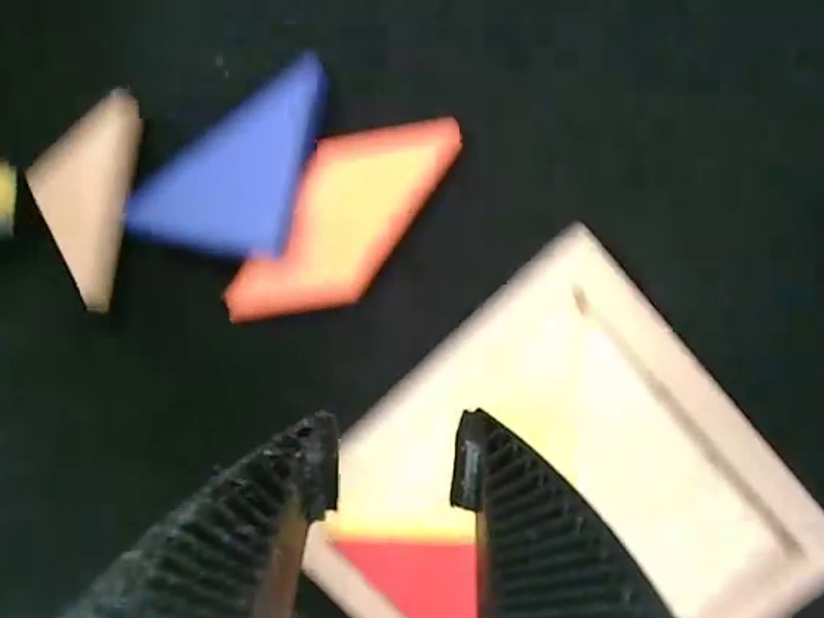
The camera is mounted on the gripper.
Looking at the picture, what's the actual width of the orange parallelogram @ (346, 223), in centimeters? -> about 3.0 cm
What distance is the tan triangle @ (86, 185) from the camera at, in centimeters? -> about 18.2 cm
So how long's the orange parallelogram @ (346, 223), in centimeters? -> about 6.4 cm
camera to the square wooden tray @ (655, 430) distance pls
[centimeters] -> about 19.7 cm
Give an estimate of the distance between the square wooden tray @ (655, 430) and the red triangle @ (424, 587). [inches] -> about 3.3 in
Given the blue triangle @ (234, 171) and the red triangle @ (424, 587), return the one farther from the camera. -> the red triangle
